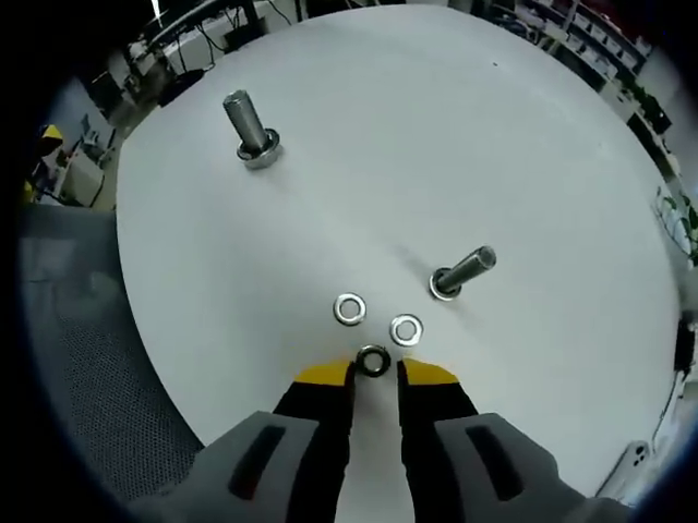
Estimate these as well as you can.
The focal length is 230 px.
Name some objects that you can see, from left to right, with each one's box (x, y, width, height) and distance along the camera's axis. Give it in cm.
silver metal bolt: [222, 90, 60, 79], 14.5 cm
silver metal washer: [333, 293, 33, 33], 13.2 cm
silver metal washer: [389, 314, 34, 32], 13.2 cm
silver metal bolt: [430, 246, 66, 55], 11.8 cm

